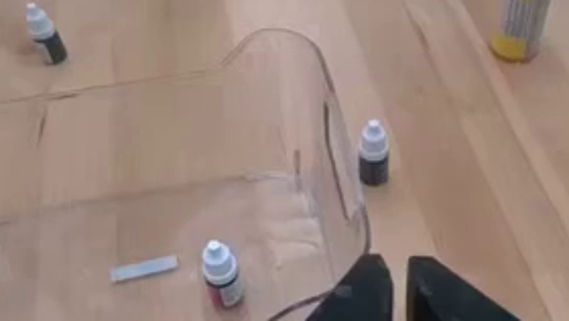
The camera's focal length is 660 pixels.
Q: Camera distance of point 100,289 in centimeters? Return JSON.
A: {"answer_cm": 38.1}
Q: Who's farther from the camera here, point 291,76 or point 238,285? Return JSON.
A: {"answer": "point 291,76"}
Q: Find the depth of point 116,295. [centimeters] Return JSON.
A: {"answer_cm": 37.6}
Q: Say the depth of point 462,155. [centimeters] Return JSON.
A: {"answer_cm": 42.2}
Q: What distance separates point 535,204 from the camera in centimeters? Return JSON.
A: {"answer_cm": 39.0}
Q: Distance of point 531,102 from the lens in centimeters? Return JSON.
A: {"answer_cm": 44.8}
